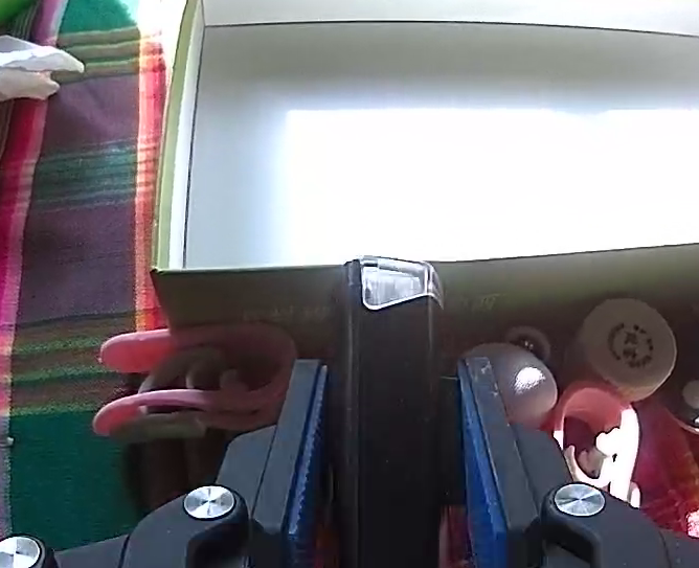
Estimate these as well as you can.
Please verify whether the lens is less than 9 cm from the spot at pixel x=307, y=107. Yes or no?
No.
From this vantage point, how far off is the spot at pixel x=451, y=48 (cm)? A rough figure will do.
24 cm.
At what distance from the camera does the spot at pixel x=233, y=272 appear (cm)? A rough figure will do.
14 cm.
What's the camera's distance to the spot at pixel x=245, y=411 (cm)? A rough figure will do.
14 cm.
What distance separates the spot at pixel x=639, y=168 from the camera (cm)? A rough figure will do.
21 cm.
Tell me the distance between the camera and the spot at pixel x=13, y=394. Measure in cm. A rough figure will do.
15 cm.
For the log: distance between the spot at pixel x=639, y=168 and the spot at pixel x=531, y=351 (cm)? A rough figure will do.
10 cm.
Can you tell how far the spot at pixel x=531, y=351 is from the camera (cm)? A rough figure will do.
16 cm.
